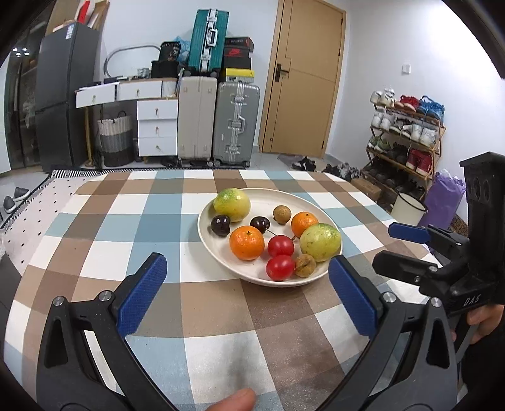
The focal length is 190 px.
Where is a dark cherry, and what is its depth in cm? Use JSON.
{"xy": [220, 224], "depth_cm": 29.1}
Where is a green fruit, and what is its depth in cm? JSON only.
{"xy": [321, 240], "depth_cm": 24.8}
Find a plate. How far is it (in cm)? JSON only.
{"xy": [265, 200], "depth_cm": 39.8}
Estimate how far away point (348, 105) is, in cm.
218.7
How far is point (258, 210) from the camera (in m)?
0.373
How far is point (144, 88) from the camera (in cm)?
127.3
